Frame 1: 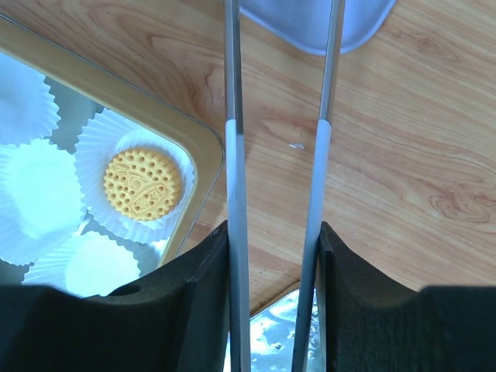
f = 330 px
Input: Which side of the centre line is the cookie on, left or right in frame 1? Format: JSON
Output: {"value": "left"}
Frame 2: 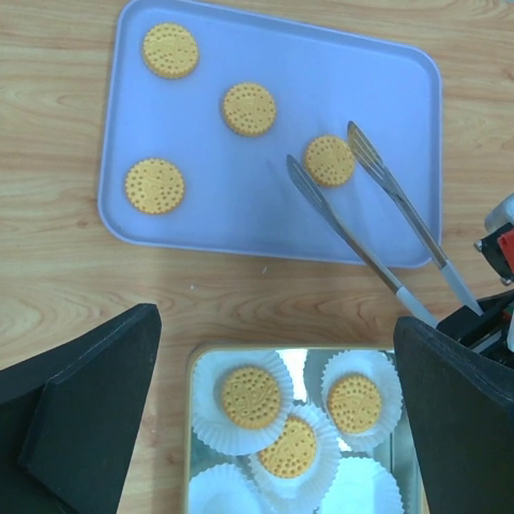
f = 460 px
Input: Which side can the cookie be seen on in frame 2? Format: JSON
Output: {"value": "left"}
